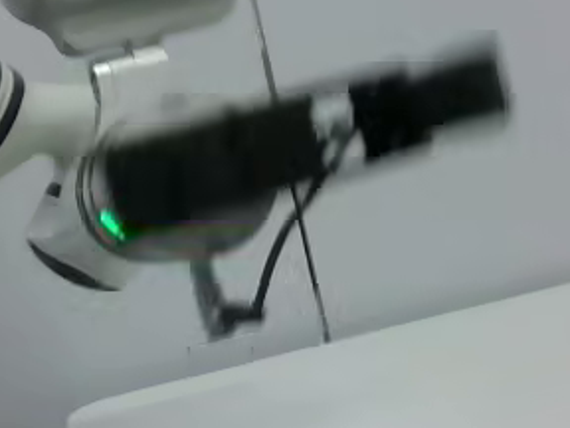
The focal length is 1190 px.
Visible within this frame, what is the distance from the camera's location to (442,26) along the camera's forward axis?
2.829ft

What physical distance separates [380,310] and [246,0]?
0.246 m

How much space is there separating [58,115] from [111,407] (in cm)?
36.8

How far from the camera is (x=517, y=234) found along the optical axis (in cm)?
89.3

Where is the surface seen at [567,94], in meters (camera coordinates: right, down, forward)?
(0.207, -0.088, 0.883)

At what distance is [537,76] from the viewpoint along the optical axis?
0.877m

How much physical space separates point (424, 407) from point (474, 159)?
0.241 m

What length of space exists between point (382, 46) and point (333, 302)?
19.0cm

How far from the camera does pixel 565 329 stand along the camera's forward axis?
0.797 meters

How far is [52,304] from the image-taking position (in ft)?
2.803

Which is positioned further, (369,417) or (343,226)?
(343,226)

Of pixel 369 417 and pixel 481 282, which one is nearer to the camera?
pixel 369 417

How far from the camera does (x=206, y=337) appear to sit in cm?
87.5

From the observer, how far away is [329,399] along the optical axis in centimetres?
75.2

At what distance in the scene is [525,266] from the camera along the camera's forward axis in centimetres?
89.7

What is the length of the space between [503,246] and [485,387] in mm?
198

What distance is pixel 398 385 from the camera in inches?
29.69

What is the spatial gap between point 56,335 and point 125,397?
6.6cm

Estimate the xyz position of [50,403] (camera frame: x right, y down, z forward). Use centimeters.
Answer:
(-16.9, 13.6, 86.3)

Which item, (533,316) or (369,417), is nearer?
(369,417)

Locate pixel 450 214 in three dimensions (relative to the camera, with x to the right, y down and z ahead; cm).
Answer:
(12.2, 0.1, 88.4)
